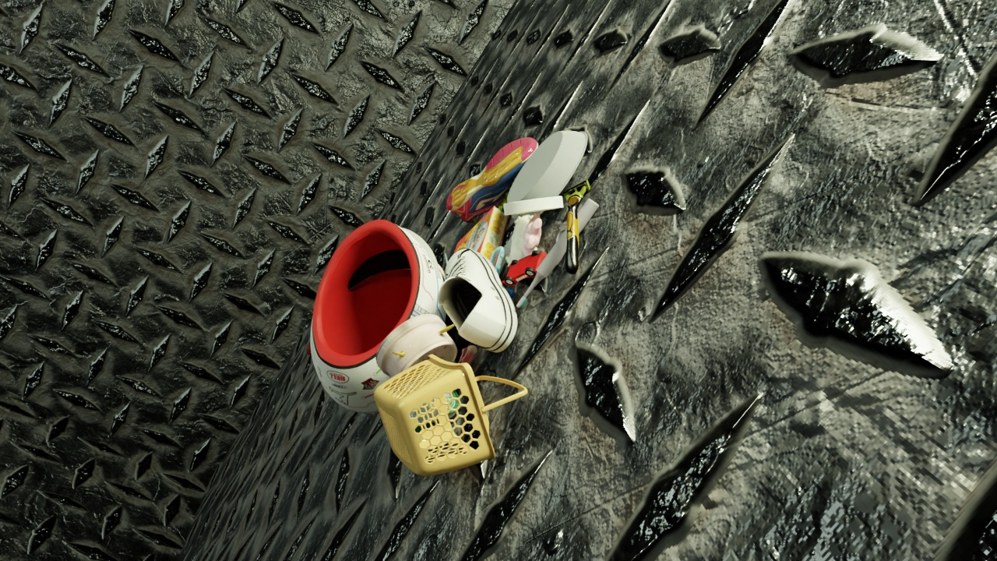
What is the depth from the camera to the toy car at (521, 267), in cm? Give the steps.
Opposite edges: (503, 273), (545, 256)
Real span parallel to the image plane ≈ 6.9 cm
Span in the image = √((545 − 503)² + (273 − 256)²) = 45 px
Focal length ≈ 710 px
Depth = focal length × real span ÷ span in the image = 710 × 6.9 ÷ 45 = 108.9 cm
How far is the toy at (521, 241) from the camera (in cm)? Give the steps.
Opposite edges: (539, 213), (507, 263)
Real span parallel to the image plane ≈ 9.4 cm
Span in the image = √((539 − 507)² + (263 − 213)²) = 59 px
Depth = focal length × real span ÷ span in the image = 710 × 9.4 ÷ 59 = 113.1 cm
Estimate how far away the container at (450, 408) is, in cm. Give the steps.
Opposite edges: (373, 393), (528, 393)
Real span parallel to the image plane ≈ 20.1 cm
Span in the image = 528 − 373 = 155 px
Depth = focal length × real span ÷ span in the image = 710 × 20.1 ÷ 155 = 92.1 cm
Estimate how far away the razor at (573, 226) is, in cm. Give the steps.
Opposite edges: (585, 180), (571, 274)
Real span parallel to the image plane ≈ 13.1 cm
Span in the image = √((585 − 571)² + (274 − 180)²) = 95 px
Depth = focal length × real span ÷ span in the image = 710 × 13.1 ÷ 95 = 97.9 cm
